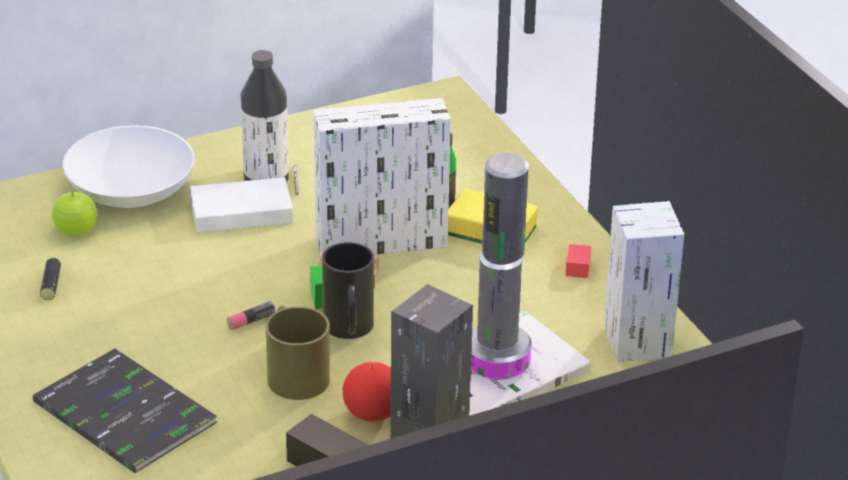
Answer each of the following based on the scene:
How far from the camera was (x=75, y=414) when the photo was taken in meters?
2.731

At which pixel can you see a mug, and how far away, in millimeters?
(348, 289), 2815 millimeters

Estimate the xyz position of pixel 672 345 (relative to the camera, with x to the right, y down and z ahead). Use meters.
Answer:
(0.322, 0.137, 2.847)

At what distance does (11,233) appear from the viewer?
3.068m

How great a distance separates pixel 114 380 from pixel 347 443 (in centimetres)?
34.2

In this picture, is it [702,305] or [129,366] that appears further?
[702,305]

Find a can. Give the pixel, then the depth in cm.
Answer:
[498, 304], 273.8 cm

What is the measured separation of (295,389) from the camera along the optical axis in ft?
9.078

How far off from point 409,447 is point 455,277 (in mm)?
539

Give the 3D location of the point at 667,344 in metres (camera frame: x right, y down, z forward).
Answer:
(0.315, 0.135, 2.844)

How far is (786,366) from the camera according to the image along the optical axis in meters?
2.706

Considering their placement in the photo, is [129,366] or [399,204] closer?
[129,366]

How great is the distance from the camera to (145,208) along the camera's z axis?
3.124 meters

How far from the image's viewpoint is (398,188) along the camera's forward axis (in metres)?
2.982

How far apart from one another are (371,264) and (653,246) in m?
0.366

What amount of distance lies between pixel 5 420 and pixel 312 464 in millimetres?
481

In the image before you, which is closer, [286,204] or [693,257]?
[286,204]

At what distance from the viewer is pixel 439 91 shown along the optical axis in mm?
3398

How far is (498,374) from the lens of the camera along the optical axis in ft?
9.131
